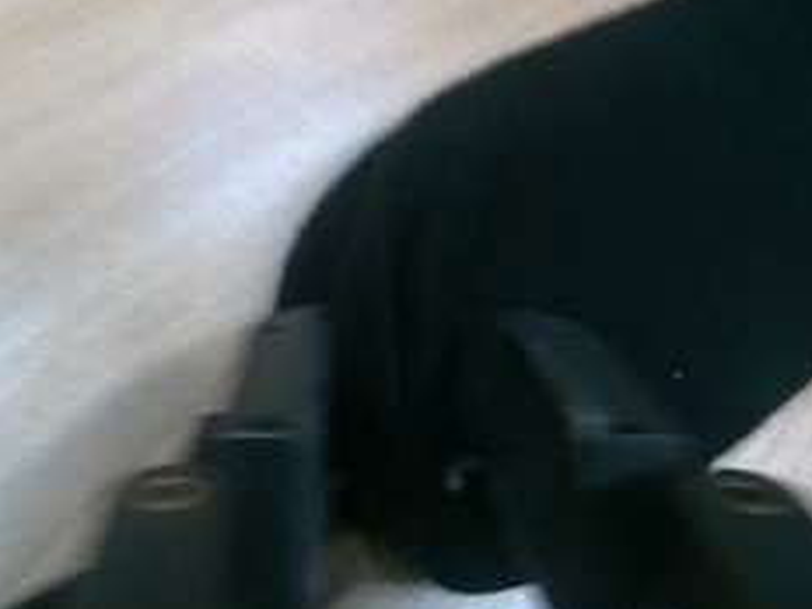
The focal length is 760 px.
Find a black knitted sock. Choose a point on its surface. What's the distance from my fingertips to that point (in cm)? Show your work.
Where the fingertips would meet: at (407, 401), depth ≈ 11.4 cm
Black knitted sock: at (712, 176), depth ≈ 14.3 cm
Ahead = object depth − fingertip depth = 14.3 − 11.4 = 2.9 cm
Right of the fingertips ≈ 6.0 cm
Down from the fingertips ≈ -4.0 cm
Straight-line distance = √(ahead² + right² + down²) = √(2.9² + 6.0² + (-4.0)²) = 7.8 cm
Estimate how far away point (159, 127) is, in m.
0.13
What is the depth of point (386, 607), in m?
0.12
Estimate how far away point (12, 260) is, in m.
0.12
